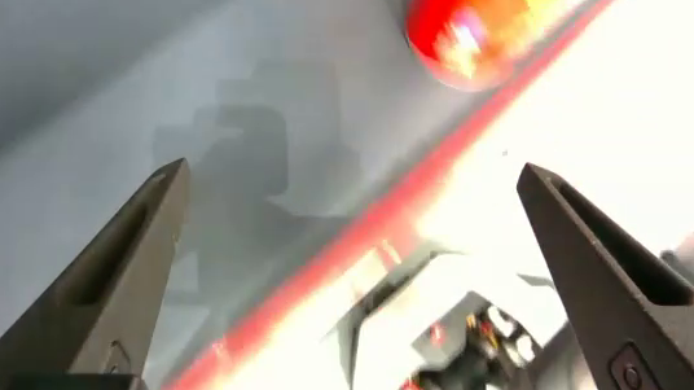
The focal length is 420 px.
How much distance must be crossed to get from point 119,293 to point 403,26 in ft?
0.722

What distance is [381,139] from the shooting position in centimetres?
23.1

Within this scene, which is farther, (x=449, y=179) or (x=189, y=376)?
(x=449, y=179)

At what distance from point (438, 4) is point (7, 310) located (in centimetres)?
25.5

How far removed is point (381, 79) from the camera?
240mm

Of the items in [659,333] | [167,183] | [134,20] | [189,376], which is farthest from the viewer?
[134,20]

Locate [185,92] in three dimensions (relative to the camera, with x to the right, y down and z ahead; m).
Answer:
(-0.088, -0.056, 0.227)

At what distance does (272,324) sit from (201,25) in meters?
0.170

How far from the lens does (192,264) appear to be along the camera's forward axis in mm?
205

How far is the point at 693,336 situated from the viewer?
0.255 ft

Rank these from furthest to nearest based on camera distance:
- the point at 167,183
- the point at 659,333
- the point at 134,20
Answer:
the point at 134,20 > the point at 167,183 > the point at 659,333

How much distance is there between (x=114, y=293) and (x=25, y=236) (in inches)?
6.65

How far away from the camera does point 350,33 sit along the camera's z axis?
0.245m

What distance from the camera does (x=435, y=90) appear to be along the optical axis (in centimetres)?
24.1

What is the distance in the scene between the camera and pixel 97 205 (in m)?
0.208

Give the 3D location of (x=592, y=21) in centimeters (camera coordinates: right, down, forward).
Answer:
(15.0, -10.6, 26.5)

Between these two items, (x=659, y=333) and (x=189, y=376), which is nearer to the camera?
(x=659, y=333)

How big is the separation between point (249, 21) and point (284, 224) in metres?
0.121

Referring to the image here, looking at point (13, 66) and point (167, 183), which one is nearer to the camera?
point (167, 183)

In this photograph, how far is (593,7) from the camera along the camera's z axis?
10.46 inches

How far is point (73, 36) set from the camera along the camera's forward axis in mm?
229

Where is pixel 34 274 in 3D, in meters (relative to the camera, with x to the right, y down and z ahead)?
(-0.152, 0.038, 0.197)

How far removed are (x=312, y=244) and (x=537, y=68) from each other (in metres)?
0.169
